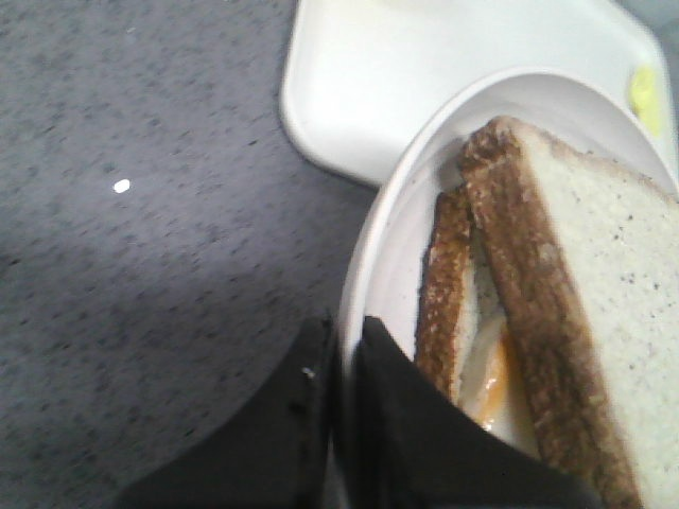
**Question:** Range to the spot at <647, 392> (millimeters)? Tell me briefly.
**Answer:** Around 153 millimetres.

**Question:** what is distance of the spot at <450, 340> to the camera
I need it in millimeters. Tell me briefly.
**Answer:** 158 millimetres, roughly.

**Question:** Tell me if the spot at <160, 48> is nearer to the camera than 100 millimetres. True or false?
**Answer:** False.

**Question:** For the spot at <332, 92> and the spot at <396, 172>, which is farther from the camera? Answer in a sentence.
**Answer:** The spot at <332, 92> is more distant.

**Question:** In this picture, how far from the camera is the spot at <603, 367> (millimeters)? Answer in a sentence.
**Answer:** The depth is 147 millimetres.

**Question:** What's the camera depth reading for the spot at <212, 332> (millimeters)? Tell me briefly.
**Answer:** 213 millimetres.

